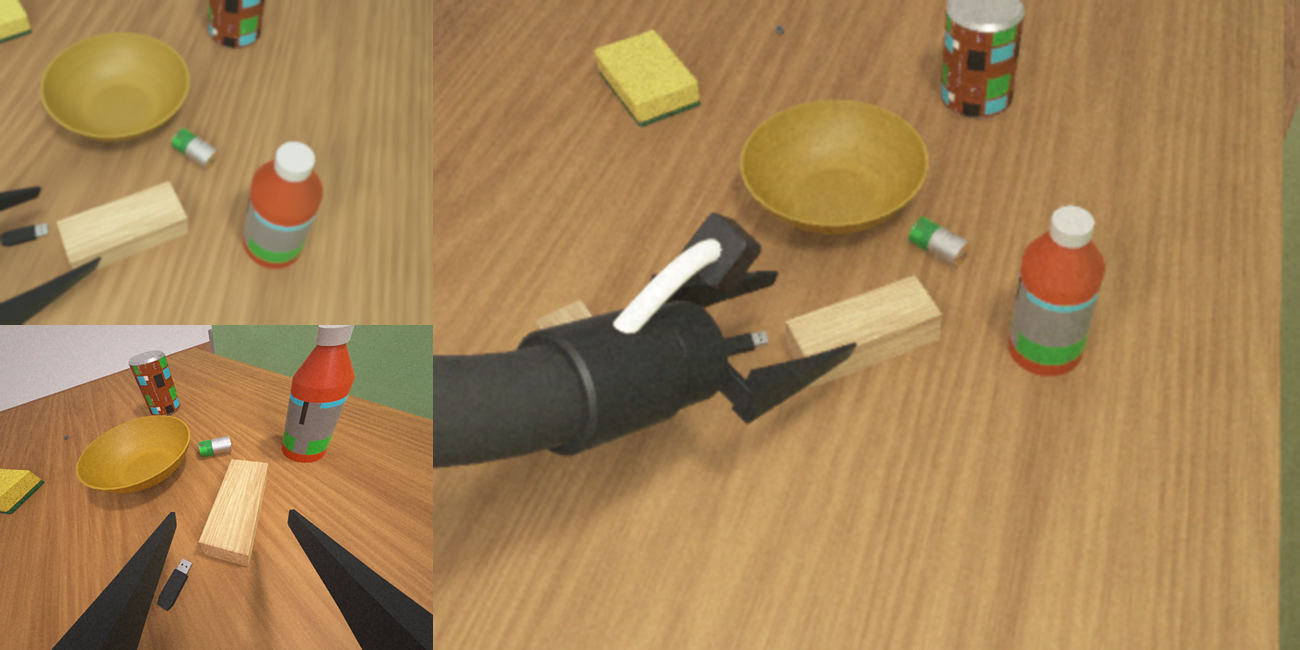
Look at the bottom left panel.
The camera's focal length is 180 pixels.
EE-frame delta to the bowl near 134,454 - left: 15.9 cm, up: 0.8 cm, forward: 20.7 cm
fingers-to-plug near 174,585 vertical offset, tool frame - down: 8.1 cm
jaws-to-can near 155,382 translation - left: 13.4 cm, up: 13.7 cm, forward: 29.1 cm
